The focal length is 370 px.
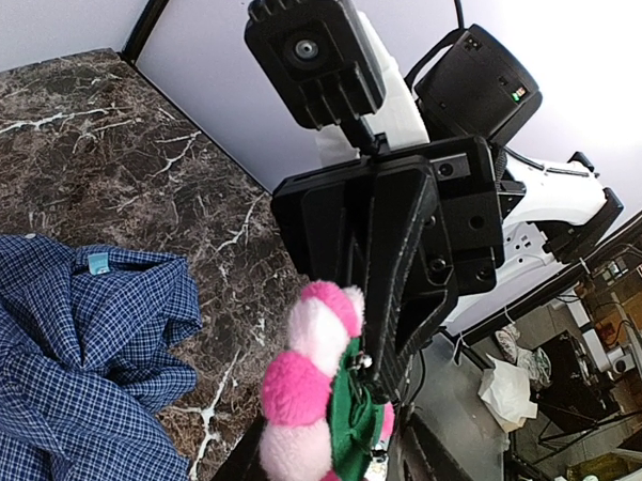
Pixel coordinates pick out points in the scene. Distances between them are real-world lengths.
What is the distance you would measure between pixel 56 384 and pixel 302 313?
9.58 inches

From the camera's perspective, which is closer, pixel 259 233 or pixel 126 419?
pixel 126 419

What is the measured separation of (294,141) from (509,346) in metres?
3.537

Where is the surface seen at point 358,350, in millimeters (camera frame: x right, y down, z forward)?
(10, 29, 95)

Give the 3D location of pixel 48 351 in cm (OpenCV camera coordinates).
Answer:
(-22.5, 9.1, 23.5)

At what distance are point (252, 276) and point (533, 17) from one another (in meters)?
0.634

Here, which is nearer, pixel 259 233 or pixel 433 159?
pixel 433 159

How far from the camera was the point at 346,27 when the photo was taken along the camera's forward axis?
0.103 m

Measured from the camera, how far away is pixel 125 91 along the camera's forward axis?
58.2 centimetres

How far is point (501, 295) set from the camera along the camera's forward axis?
2.437 ft

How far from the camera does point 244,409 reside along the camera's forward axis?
402 millimetres

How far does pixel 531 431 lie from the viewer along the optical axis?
108.40 inches

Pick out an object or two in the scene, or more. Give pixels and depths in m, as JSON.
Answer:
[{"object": "brooch", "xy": [300, 397], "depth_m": 0.066}, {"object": "checked shirt", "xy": [61, 379], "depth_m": 0.208}]

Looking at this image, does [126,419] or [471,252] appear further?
[126,419]

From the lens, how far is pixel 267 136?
713 mm

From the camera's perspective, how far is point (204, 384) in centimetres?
39.0

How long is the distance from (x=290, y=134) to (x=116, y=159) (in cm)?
33.7

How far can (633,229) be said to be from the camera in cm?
56.2
